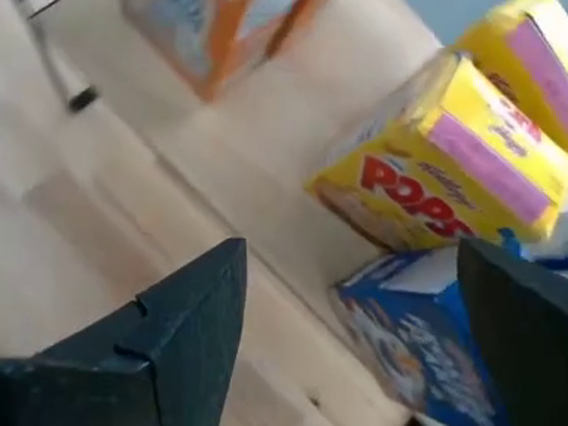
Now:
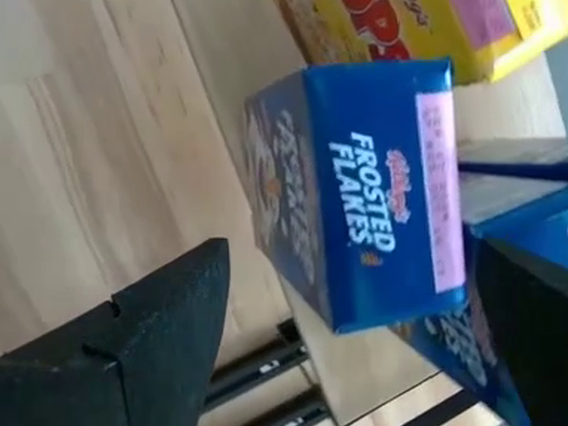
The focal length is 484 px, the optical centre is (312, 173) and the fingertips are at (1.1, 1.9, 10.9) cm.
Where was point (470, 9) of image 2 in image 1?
[518, 203]
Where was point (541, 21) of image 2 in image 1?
[561, 184]
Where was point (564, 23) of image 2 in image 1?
out of view
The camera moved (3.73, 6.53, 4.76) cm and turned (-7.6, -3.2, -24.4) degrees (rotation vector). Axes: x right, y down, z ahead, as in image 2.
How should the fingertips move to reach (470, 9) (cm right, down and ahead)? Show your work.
Same point in image 1: (518, 203)
Lens distortion: small
With the camera's turn undone = (518, 203) rotated by (7.6, 3.2, 24.4) degrees = (529, 230)
Disparity in y = 230 - 9 = 221 px
Pixels from centre = 230 - 173 = 57 px
Depth = (focal length * move down - pixels from centre * move ahead) / disparity = (484 * 6.53 - 57 * 4.76) / 221 = (3160.52 - 271.32) / 221 = 2889.2 / 221 = 13.1 cm
Right of the camera = (x - centre x) * depth / focal length = (470 - 312) * 13.1 / 484 = 4.3 cm
Down from the camera = (y - centre y) * depth / focal length = (9 - 173) * 13.1 / 484 = -4.4 cm
From the fingertips = (right, down, depth) - fingertips = (4.3, -4.4, 13.1) - (1.1, 1.9, 10.9) = (3.2, -6.3, 2.2) cm
Between the fingers? no
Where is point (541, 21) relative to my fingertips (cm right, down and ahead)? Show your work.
Same point in image 1: (561, 184)
Lens distortion: small
With the camera's turn undone = (561, 184) rotated by (7.6, 3.2, 24.4) degrees = (579, 231)
Disparity in y = 231 - 21 = 210 px
Pixels from centre = 231 - 173 = 58 px
Depth = (focal length * move down - pixels from centre * move ahead) / disparity = (484 * 6.53 - 58 * 4.76) / 210 = (3160.52 - 276.08) / 210 = 2884.44 / 210 = 13.7 cm
Right of the camera = (x - centre x) * depth / focal length = (541 - 312) * 13.7 / 484 = 6.5 cm
Down from the camera = (y - centre y) * depth / focal length = (21 - 173) * 13.7 / 484 = -4.3 cm
From the fingertips = (right, down, depth) - fingertips = (6.5, -4.3, 13.7) - (1.1, 1.9, 10.9) = (5.4, -6.2, 2.8) cm
Between the fingers? no
